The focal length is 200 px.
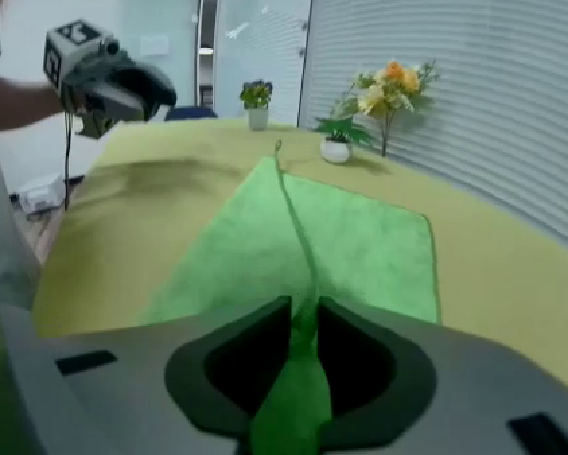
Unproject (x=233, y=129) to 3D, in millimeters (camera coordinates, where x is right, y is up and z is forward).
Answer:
(-159, 294, 569)

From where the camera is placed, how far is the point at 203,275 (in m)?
0.15

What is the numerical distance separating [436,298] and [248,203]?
205mm

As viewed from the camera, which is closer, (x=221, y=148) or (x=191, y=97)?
(x=221, y=148)

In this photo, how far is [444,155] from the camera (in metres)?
0.35

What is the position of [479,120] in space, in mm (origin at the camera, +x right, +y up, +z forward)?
(387, 201, 260)

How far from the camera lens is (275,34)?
0.62 m

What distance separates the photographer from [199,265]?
153mm

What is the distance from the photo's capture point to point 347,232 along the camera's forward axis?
198 mm

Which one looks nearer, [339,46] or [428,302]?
[428,302]

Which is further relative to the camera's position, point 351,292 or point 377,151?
point 377,151

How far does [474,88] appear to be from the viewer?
0.24m

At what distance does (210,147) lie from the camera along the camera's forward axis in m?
0.40

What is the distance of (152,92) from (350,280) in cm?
31.8

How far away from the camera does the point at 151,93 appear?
21.3 cm

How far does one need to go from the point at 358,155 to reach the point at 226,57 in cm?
124.0

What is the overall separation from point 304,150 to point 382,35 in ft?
1.23

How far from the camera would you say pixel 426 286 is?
0.472ft

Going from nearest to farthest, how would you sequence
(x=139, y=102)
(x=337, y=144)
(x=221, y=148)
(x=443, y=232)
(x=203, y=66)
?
1. (x=139, y=102)
2. (x=443, y=232)
3. (x=337, y=144)
4. (x=221, y=148)
5. (x=203, y=66)

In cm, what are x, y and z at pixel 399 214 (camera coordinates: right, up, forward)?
(14.4, 1.3, 23.0)

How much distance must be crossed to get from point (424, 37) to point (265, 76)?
0.69 m

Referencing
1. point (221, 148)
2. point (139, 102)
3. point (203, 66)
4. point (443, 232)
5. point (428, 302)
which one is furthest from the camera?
point (203, 66)

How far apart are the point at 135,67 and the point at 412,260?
401mm
